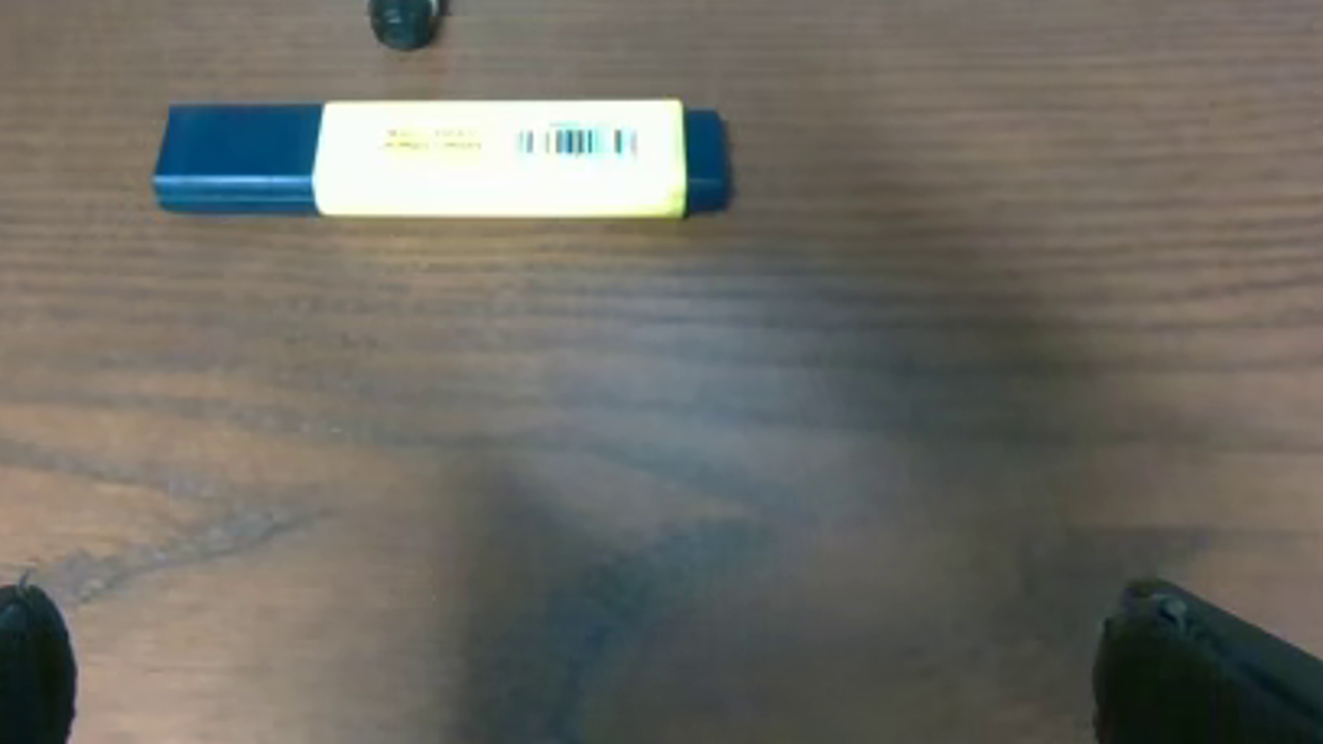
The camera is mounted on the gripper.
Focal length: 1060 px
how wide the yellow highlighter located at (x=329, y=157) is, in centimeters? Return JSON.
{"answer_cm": 2.5}

